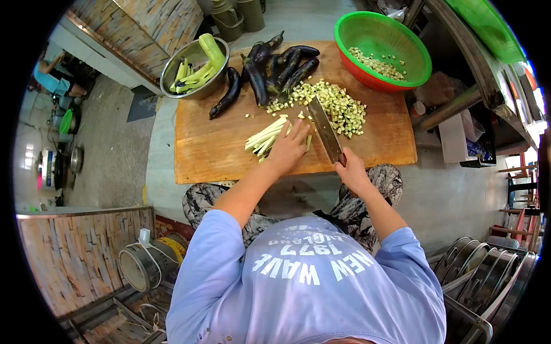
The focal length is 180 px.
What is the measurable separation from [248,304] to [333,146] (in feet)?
1.348

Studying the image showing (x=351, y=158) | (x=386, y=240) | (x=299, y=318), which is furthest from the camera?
(x=351, y=158)

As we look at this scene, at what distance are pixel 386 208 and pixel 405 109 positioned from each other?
42.8cm

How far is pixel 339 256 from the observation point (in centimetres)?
25.5

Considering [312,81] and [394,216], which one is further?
[312,81]

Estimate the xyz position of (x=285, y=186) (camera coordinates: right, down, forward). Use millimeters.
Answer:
(14, 64, 870)

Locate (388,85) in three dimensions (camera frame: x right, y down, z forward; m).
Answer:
(0.340, -0.280, 0.437)

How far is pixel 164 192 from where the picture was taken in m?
0.923

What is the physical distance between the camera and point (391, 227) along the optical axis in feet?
1.033

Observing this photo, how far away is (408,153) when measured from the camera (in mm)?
498

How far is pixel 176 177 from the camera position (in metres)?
0.545

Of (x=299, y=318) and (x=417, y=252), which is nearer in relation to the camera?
(x=299, y=318)

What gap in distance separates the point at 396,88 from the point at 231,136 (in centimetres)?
56.2

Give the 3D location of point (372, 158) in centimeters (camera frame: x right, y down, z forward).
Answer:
(28.7, -4.7, 50.8)

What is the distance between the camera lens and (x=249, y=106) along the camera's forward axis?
55.2cm

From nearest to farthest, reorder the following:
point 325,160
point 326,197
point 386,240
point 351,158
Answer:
point 386,240 → point 351,158 → point 325,160 → point 326,197

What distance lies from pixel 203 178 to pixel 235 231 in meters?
0.313

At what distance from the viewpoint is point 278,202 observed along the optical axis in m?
0.879

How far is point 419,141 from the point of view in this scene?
705mm

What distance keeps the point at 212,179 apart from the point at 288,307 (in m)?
0.464

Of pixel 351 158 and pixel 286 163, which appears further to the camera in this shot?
pixel 286 163

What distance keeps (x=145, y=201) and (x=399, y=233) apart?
1335 millimetres

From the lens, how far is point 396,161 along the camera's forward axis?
19.80 inches
